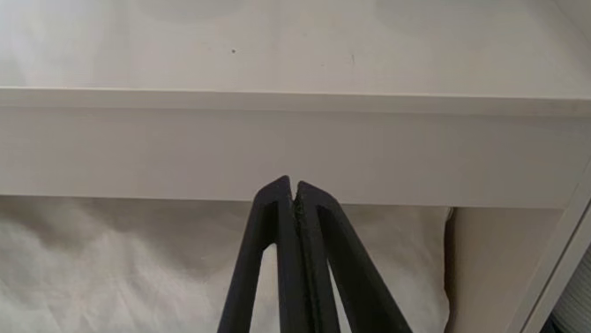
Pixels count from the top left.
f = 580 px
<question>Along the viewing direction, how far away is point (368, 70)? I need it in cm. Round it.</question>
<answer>42cm or so.</answer>
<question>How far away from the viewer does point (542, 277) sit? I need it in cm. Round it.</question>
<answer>Its depth is about 53cm.</answer>
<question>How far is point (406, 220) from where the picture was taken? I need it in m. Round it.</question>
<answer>It's roughly 0.71m from the lens.</answer>
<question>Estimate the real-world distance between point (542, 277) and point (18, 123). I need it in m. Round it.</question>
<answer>Around 0.45m, point to point.</answer>
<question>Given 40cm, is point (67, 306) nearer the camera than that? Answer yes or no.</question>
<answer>no</answer>
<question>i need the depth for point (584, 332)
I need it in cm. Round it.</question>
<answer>It's 76cm away.</answer>
